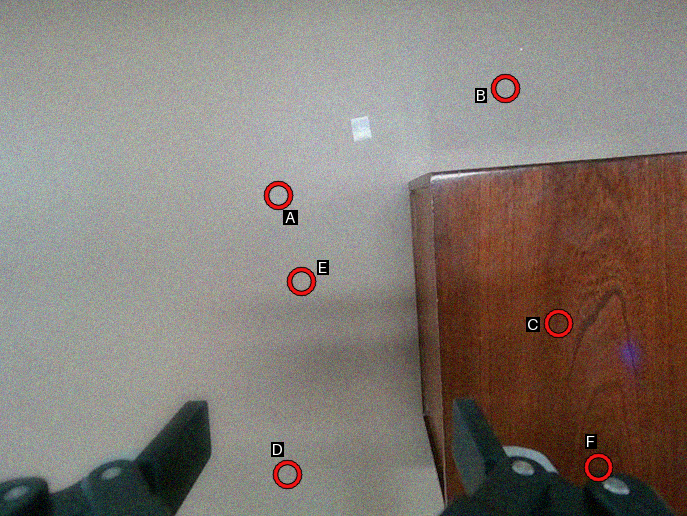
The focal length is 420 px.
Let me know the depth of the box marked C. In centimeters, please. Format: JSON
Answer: {"value_cm": 37.0}
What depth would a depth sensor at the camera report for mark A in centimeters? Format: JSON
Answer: {"value_cm": 57.2}
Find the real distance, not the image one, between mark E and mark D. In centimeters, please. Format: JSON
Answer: {"value_cm": 30.1}
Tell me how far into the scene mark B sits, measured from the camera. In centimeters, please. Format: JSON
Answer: {"value_cm": 54.1}
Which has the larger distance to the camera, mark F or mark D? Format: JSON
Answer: {"value": "mark D"}
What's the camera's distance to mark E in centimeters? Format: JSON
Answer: {"value_cm": 58.8}
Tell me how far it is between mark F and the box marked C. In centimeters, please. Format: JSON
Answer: {"value_cm": 14.9}
